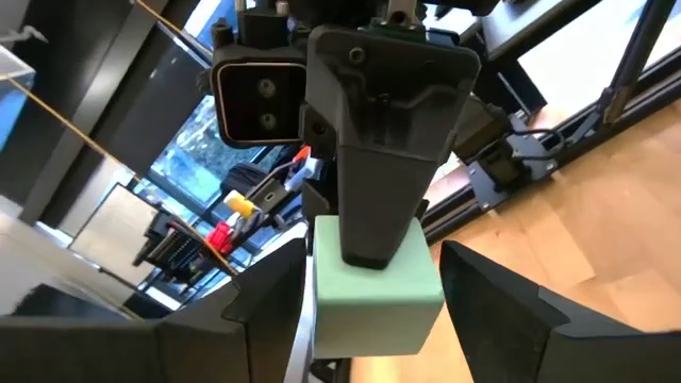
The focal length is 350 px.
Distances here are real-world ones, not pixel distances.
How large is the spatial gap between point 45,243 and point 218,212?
189.8 centimetres

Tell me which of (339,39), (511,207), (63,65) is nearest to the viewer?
(339,39)

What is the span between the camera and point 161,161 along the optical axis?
3.79 metres

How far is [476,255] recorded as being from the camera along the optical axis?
3.39 inches

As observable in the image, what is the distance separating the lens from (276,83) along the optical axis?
165mm

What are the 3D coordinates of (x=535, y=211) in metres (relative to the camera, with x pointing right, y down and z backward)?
(0.280, 0.024, -0.499)

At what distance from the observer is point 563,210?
1.524ft

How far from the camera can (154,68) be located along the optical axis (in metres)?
3.29

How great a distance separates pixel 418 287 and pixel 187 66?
3.79 m

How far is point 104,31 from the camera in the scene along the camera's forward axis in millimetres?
3066

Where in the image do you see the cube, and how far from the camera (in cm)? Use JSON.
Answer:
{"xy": [374, 286], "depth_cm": 9.4}

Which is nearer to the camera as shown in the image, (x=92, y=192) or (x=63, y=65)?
(x=63, y=65)

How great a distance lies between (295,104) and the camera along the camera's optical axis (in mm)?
175

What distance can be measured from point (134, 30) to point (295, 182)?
240.0 centimetres

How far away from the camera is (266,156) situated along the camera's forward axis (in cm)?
371.3

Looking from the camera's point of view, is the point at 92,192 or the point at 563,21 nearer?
the point at 563,21

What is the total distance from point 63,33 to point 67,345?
416.7 centimetres

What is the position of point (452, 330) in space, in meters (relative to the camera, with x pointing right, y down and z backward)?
(0.151, 0.188, -0.474)
